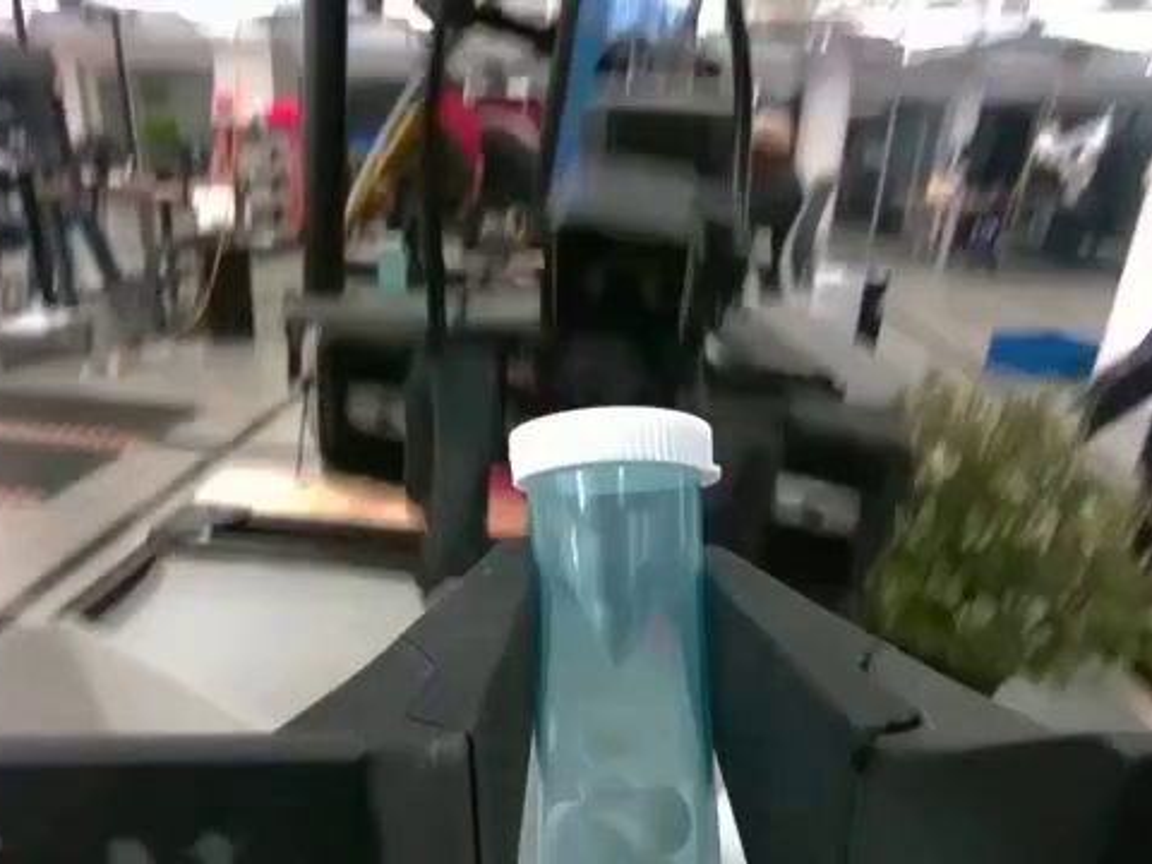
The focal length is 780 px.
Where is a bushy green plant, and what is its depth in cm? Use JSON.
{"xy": [1011, 589], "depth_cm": 35.4}
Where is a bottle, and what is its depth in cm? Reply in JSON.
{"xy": [613, 464], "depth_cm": 9.3}
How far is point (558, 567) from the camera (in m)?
0.093
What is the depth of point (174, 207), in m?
3.816
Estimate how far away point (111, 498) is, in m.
2.301
